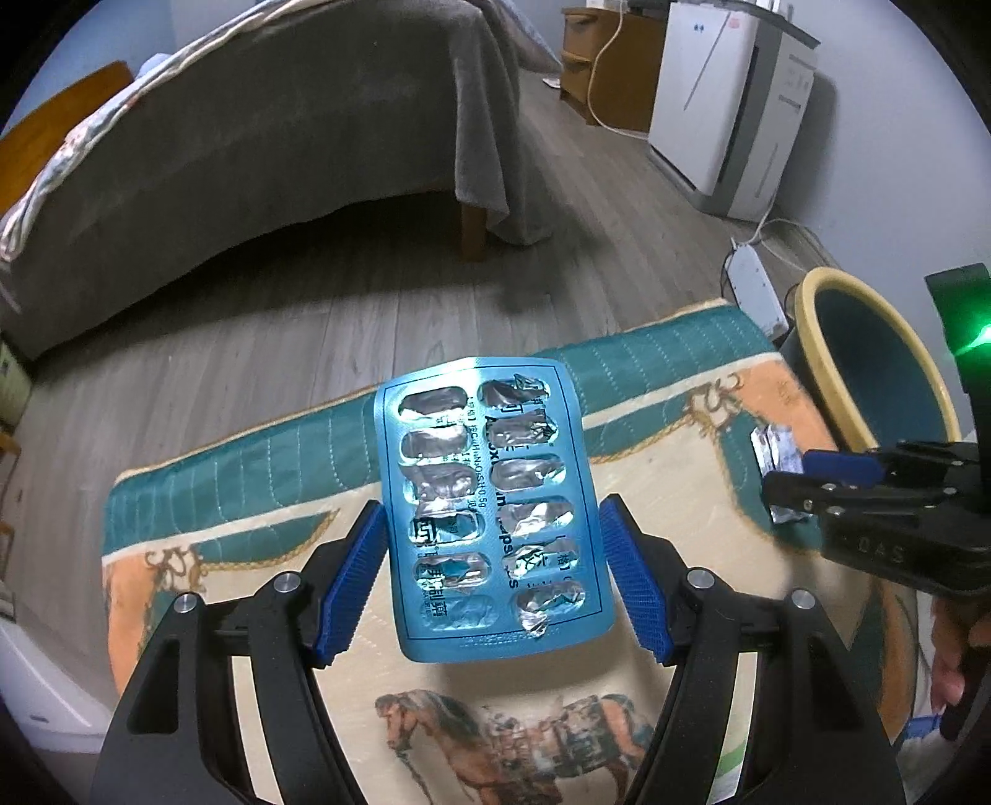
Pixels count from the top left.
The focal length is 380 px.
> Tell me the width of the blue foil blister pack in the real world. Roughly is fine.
64 millimeters
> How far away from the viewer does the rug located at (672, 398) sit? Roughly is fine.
196 millimeters
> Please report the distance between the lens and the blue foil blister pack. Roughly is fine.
105 millimeters
